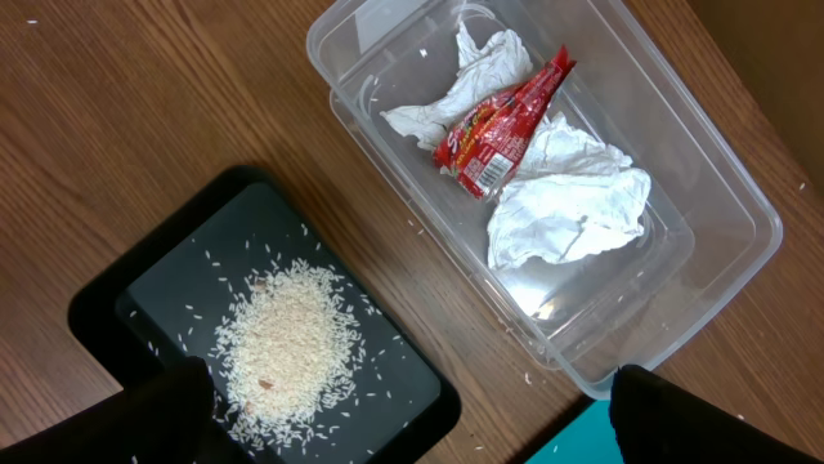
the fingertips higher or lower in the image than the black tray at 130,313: lower
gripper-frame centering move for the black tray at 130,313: left 0.235m and down 0.139m
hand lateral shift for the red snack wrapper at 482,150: right 0.056m
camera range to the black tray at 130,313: 0.344m
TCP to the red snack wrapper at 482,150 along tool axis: 0.271m
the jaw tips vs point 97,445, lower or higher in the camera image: higher
